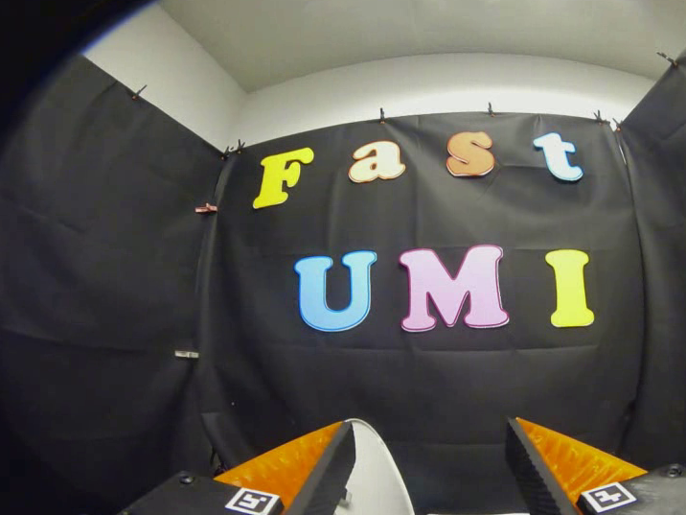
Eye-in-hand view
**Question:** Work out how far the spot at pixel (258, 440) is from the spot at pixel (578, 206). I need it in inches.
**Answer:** 64.3in

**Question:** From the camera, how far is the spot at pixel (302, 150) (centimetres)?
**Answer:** 142.9cm

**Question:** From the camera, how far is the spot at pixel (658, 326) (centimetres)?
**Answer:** 65.1cm

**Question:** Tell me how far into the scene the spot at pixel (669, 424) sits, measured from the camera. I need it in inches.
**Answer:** 17.5in

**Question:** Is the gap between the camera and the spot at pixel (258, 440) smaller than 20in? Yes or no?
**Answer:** no

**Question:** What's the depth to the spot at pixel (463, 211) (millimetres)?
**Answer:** 1060mm

